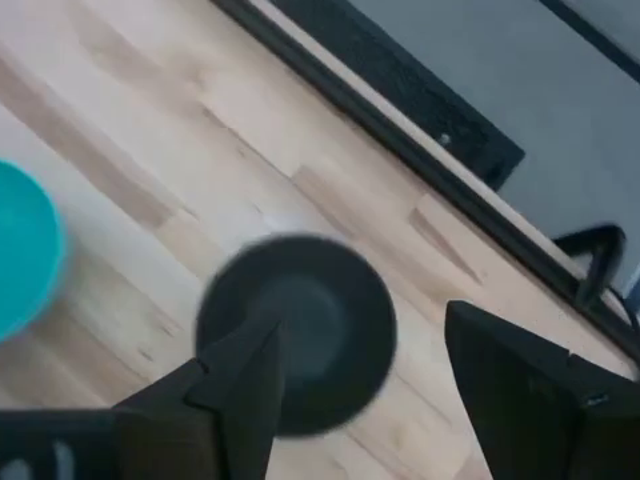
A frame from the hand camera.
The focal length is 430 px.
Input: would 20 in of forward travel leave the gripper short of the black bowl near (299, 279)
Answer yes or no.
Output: No
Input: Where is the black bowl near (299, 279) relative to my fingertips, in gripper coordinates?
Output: 3.4 cm left, then 10.4 cm down, then 24.1 cm forward
